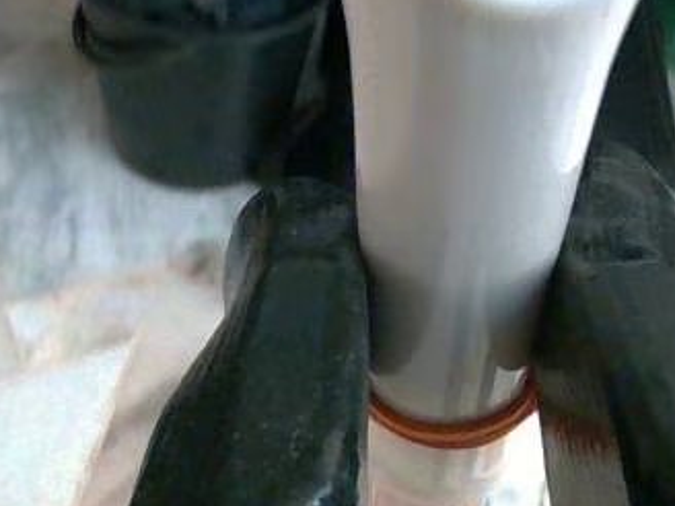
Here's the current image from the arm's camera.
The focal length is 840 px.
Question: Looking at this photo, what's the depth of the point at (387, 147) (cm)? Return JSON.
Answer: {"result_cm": 7.0}

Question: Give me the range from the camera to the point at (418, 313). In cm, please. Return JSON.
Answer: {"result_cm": 8.4}

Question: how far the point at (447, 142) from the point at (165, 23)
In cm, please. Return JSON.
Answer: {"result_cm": 82.2}

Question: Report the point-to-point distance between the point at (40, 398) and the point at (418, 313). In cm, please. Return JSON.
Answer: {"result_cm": 84.0}

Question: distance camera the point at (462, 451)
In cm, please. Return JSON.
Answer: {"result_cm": 10.4}

